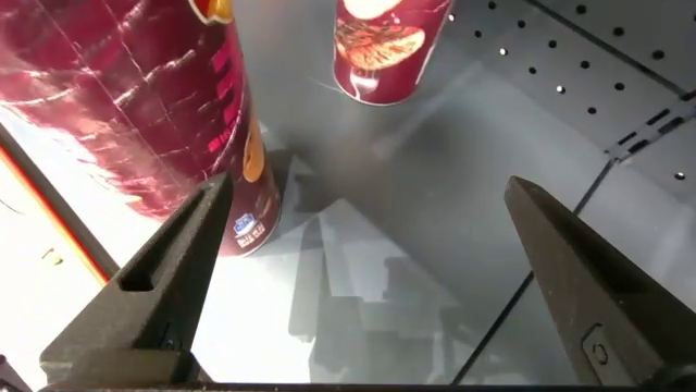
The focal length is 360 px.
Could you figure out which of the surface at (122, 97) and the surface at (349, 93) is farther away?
the surface at (349, 93)
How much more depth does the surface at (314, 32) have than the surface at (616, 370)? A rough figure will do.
204 mm
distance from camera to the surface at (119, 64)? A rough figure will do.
82 mm
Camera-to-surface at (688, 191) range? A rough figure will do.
229 mm
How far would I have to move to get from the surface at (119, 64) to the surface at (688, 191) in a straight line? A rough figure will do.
314 mm
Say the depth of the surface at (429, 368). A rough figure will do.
191 mm
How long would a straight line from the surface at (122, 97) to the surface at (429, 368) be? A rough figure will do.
186 mm
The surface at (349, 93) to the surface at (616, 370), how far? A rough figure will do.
216 mm
